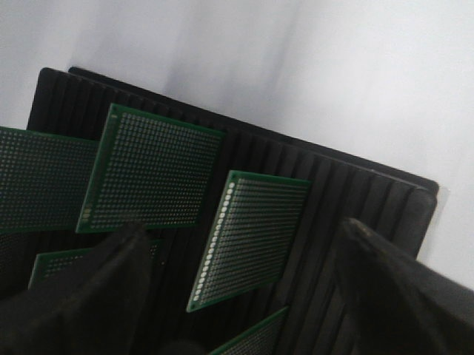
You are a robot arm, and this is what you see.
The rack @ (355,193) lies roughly 4.2 inches from the fingertips.
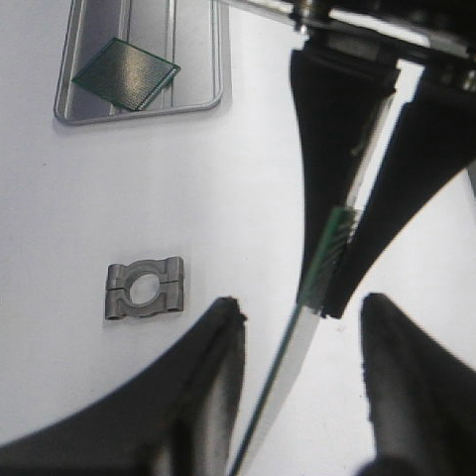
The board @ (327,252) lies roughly 1.2 inches from the fingertips.
